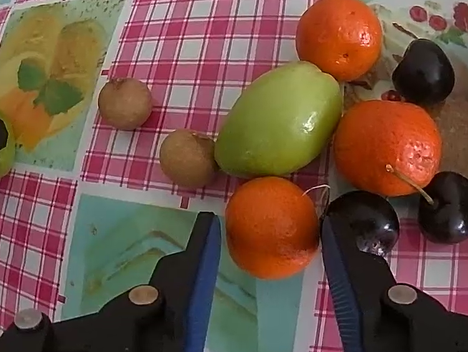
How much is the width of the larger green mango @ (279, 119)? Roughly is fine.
Around 4 centimetres across.
